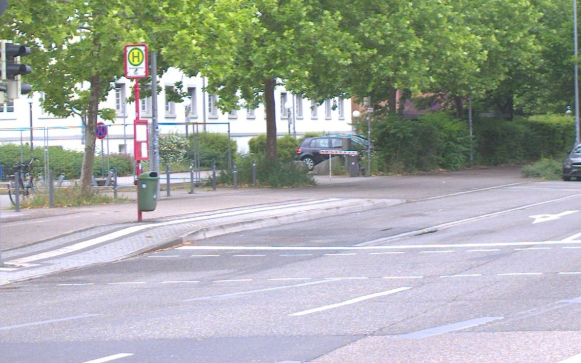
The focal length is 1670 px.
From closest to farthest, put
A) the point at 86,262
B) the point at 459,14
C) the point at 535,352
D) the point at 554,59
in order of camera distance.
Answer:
the point at 535,352
the point at 86,262
the point at 459,14
the point at 554,59

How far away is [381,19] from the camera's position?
50147 millimetres

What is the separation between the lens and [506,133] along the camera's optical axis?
78628mm

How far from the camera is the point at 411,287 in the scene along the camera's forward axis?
1884 centimetres

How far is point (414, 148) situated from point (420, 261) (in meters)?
40.6

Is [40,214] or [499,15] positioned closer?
[40,214]

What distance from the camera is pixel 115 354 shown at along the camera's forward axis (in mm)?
13001

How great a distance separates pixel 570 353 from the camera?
12.2 metres

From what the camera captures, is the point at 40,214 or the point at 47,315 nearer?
the point at 47,315

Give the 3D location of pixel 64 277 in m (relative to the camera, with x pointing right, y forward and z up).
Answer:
(-3.15, 23.22, -1.34)

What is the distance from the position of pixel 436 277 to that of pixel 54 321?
5.60 meters

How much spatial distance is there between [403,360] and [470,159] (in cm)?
5877

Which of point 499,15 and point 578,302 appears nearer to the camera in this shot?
point 578,302

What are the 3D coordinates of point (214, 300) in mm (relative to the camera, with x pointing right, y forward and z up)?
(-821, 17973, -1273)

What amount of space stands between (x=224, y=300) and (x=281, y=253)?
8.22 metres

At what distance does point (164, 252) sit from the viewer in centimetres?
2655

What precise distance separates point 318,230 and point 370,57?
77.2 feet

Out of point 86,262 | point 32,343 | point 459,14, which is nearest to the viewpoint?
point 32,343

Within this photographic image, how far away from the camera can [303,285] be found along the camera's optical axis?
19.7 m

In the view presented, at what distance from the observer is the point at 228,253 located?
87.0 ft

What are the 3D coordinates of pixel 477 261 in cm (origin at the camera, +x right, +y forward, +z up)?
(252, 2269, -107)

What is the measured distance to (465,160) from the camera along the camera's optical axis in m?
70.6

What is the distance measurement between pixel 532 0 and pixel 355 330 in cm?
5016
